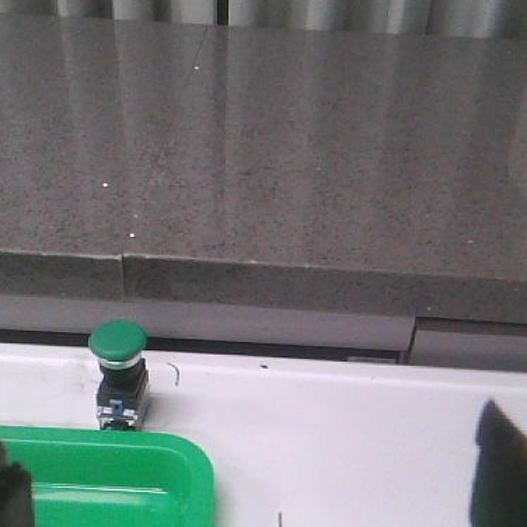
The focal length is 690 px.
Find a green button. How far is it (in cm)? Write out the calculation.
Pixel: (117, 339)
Opposite edges: (89, 340), (146, 340)
Size in the image = 146 - 89 = 57 px
Real size ≈ 3.8 cm
Distance = focal length · real size / size in the image = 690 · 3.8 / 57 = 46.0 cm
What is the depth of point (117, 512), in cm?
43.6
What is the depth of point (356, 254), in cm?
51.8
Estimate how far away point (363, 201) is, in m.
0.586
